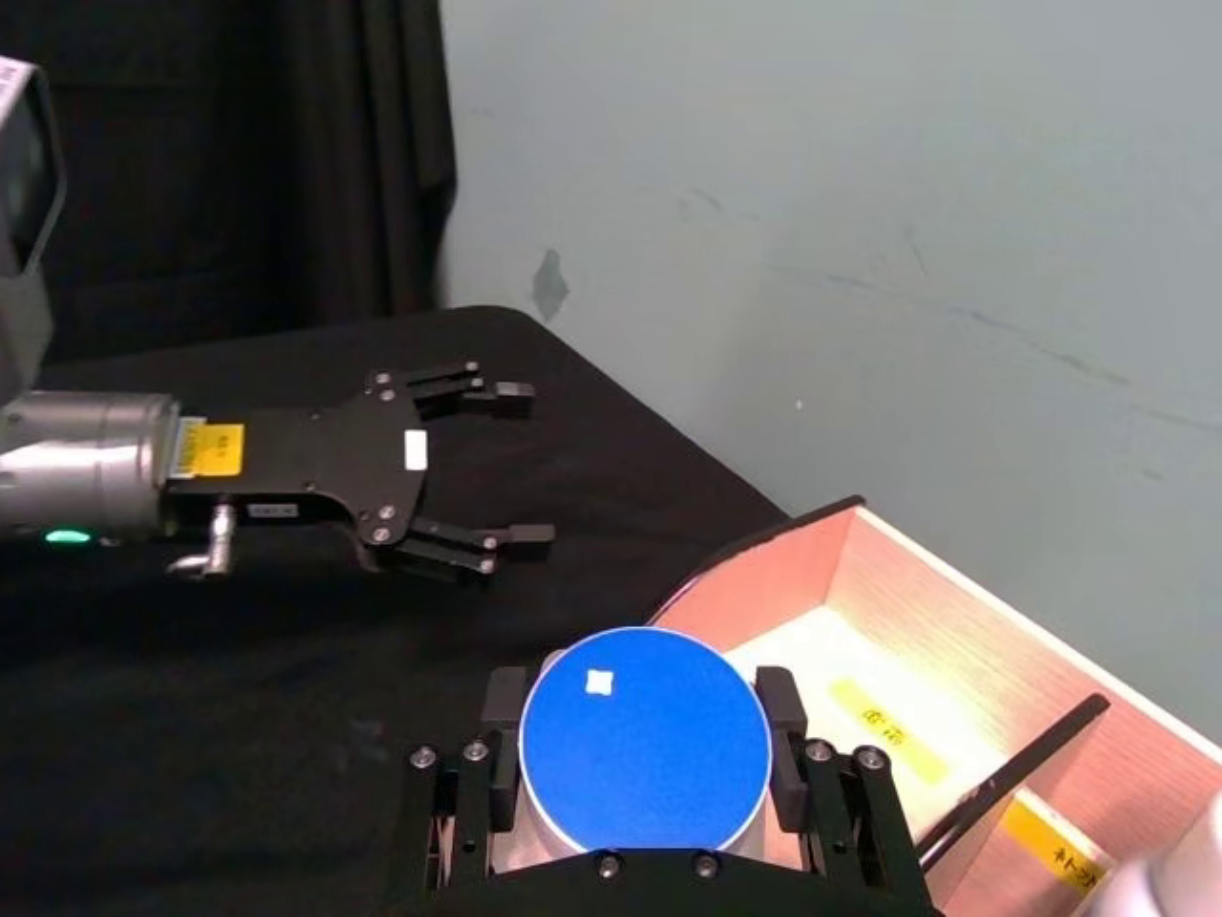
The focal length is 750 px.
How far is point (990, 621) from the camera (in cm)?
26.5
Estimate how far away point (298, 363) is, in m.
0.671
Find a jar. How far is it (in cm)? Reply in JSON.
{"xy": [646, 736], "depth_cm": 13.8}
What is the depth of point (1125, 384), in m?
0.337
